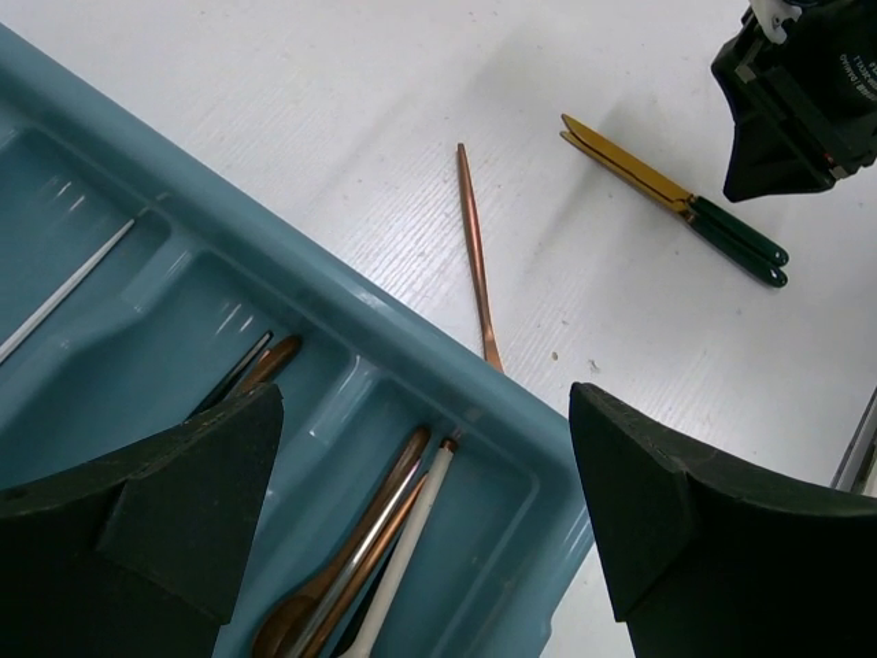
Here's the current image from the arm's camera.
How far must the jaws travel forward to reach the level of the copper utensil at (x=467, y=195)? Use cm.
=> roughly 22.7 centimeters
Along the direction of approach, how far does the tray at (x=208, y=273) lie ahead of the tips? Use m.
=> roughly 0.135 meters
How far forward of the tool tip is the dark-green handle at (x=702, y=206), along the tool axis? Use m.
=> roughly 0.235 meters
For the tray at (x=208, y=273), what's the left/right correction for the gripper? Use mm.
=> 125 millimeters left
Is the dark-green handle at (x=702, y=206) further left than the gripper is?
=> no
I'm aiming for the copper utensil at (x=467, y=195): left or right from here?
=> right
